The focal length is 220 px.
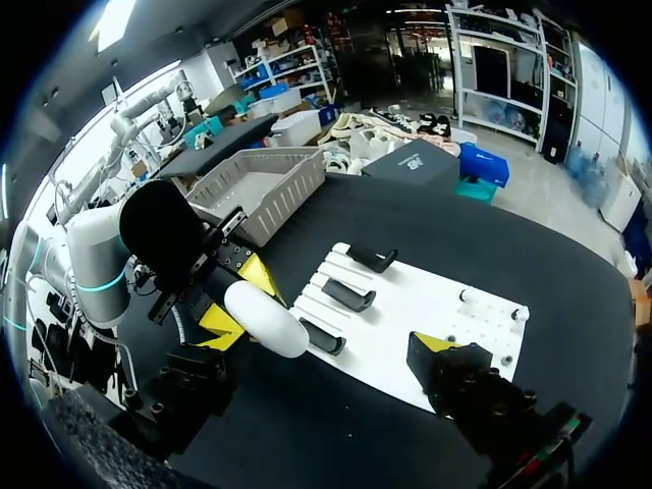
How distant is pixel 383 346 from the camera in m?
0.222

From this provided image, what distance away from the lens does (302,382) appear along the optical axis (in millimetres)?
224

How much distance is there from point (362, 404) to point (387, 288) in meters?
0.146

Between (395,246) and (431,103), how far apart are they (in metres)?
3.957

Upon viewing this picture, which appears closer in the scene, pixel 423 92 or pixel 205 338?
pixel 205 338

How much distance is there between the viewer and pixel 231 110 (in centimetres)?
275.5

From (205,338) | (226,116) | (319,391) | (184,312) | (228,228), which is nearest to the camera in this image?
(228,228)

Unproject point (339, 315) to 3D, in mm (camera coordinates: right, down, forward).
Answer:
(12, 74, 260)

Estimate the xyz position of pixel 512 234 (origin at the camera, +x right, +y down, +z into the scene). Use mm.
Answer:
(303, -35, 261)

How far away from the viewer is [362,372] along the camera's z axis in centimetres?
21.0

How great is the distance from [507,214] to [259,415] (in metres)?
0.501

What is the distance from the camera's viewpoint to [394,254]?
0.253 meters

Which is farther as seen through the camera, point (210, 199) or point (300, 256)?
point (210, 199)

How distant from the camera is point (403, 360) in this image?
0.675 ft

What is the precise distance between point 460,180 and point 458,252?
1.015m

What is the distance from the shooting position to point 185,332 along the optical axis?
0.306 meters

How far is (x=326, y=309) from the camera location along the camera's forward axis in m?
0.269

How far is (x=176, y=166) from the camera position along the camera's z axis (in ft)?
4.310

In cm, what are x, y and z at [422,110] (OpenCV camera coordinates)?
(142.1, -225.0, 254.3)

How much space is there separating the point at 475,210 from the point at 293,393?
1.309 ft

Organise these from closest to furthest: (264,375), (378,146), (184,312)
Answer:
(264,375)
(184,312)
(378,146)

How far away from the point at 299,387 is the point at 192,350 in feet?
0.643

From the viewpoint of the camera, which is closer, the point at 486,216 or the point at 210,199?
the point at 486,216
